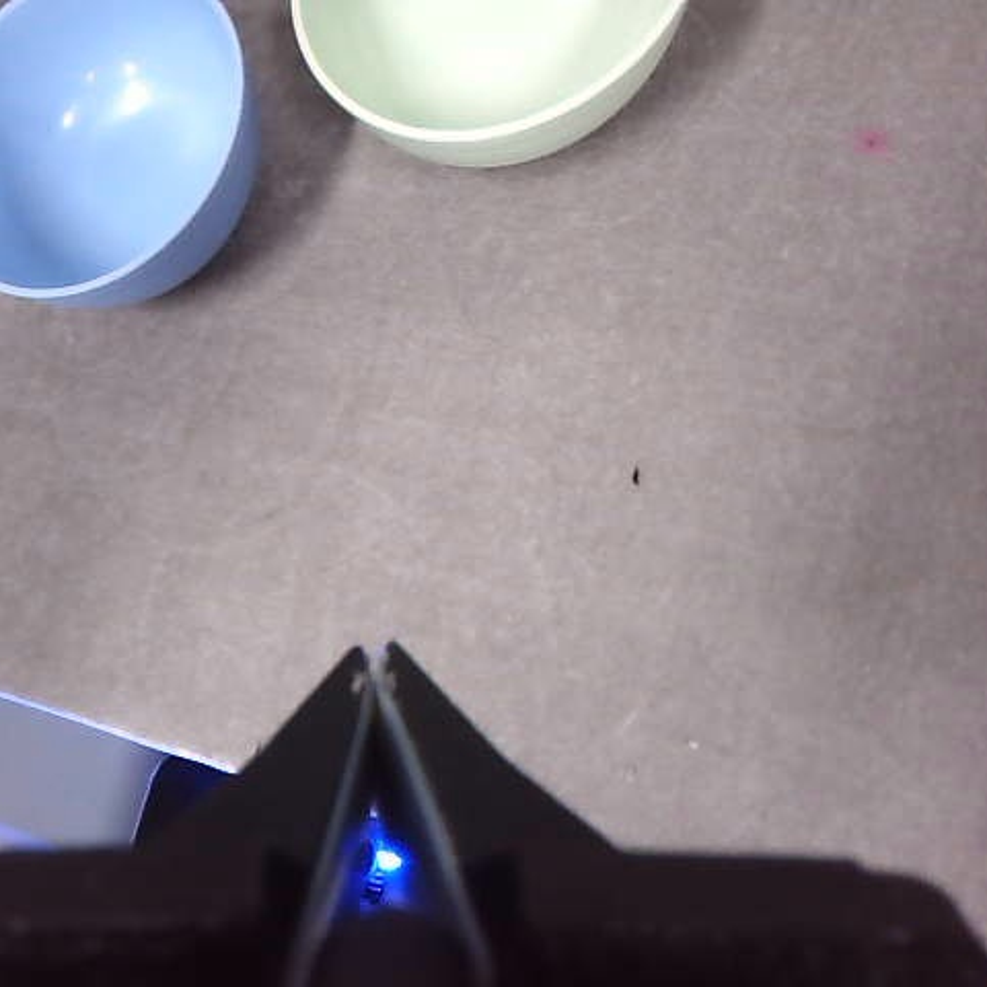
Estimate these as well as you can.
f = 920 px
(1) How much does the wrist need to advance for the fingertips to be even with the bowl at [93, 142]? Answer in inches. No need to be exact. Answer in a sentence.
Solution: The approach depth from the fingertips to the bowl at [93, 142] is about 12 in.
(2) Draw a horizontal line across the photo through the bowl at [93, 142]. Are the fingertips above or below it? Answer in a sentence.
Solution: The fingertips appear below the bowl at [93, 142] in the photo.
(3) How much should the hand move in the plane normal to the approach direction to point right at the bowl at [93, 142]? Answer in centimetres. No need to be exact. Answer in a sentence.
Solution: The alignment correction needed for the bowl at [93, 142] in the gripper frame is 12 cm left and 7 cm up.
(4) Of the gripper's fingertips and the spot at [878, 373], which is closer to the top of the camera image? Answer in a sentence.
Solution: The spot at [878, 373] is closer to the top edge than the gripper's fingertips.
